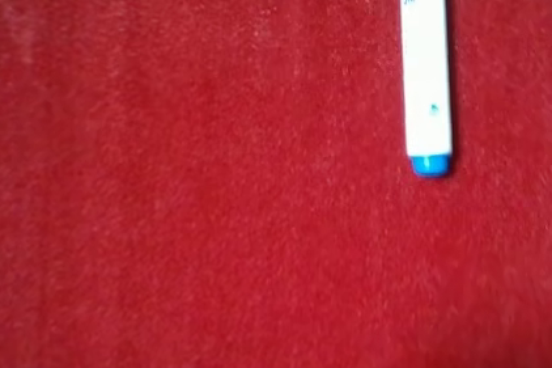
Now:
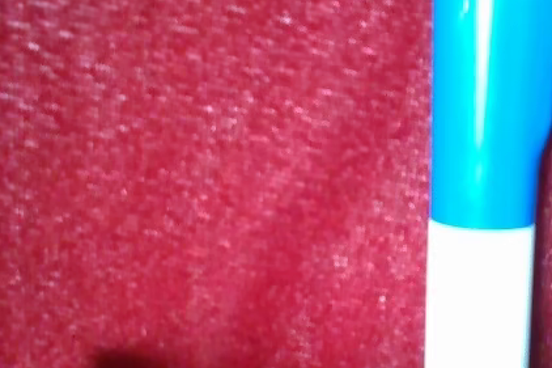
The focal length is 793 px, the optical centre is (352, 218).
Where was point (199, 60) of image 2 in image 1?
out of view
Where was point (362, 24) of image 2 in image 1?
out of view
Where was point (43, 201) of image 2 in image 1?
out of view
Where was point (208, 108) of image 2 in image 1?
out of view
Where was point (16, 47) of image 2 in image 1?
out of view
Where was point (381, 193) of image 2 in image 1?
out of view
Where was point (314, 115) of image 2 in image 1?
out of view
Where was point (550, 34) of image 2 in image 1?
out of view
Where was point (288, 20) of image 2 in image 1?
out of view
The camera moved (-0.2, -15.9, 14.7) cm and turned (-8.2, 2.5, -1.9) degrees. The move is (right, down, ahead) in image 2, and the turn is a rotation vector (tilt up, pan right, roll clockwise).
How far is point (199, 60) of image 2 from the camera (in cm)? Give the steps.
Same point in image 1: out of view, so can't triangulate
Depth by eye ≈ 12.3 cm
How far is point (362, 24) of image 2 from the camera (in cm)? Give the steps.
Same point in image 1: out of view, so can't triangulate
Depth by eye ≈ 12.0 cm
